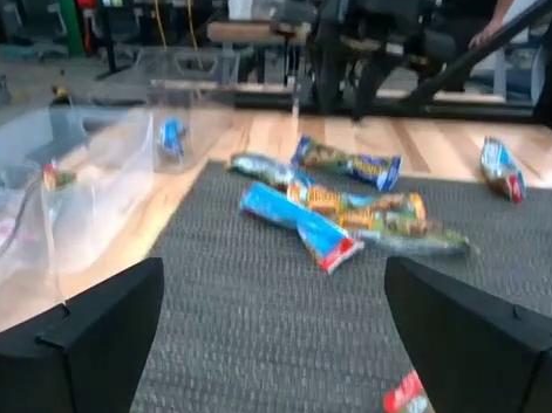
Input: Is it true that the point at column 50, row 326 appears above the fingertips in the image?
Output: No.
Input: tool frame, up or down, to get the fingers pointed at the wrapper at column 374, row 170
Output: Move the gripper down.
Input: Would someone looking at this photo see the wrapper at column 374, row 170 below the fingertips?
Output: No.
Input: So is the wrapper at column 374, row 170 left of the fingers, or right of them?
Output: Easy: right.
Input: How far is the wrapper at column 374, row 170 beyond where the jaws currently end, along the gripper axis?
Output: Estimated 13.2in.
